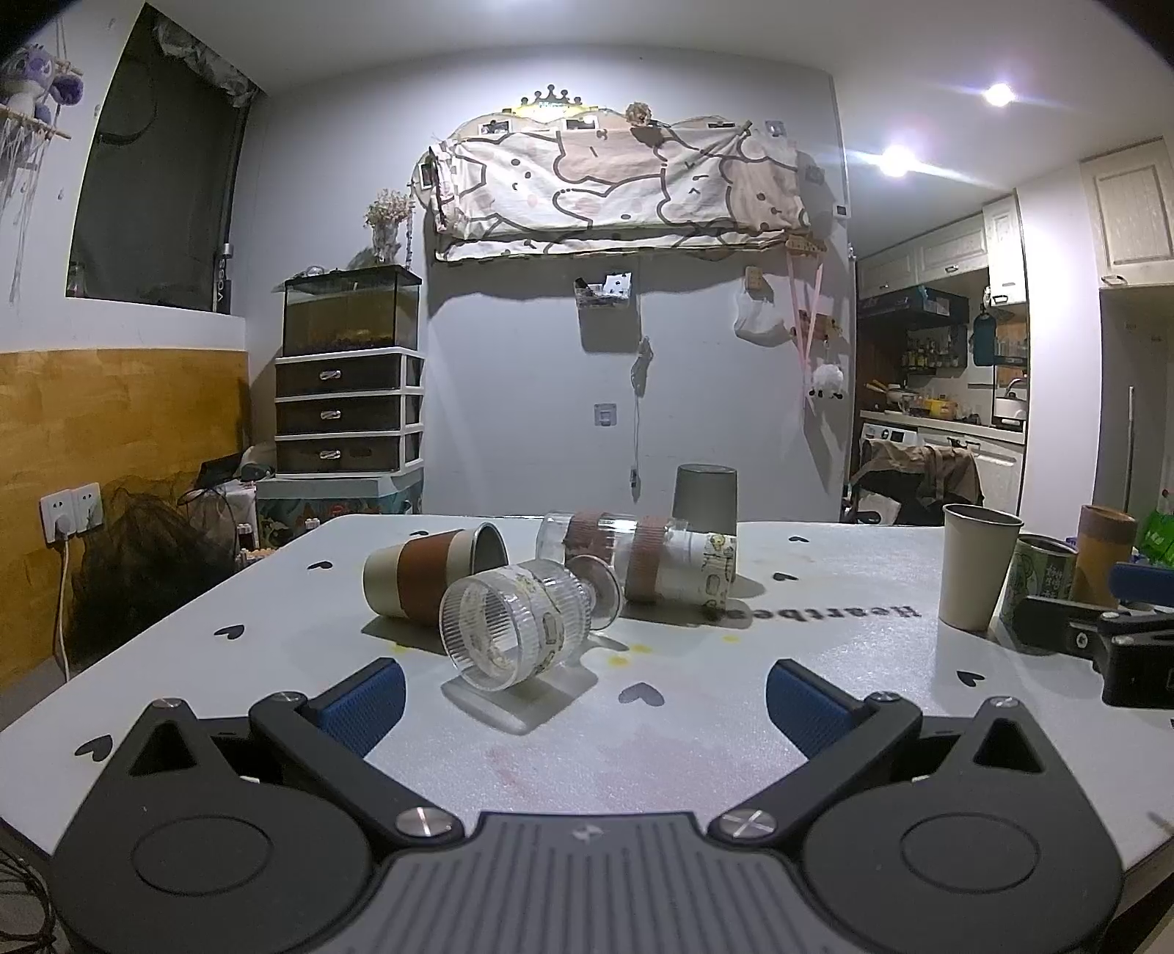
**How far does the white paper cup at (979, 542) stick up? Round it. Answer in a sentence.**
I'd say 10 centimeters.

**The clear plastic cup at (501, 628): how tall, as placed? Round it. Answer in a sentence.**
I'd say 7 centimeters.

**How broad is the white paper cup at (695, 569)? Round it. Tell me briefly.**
Approximately 6 centimeters.

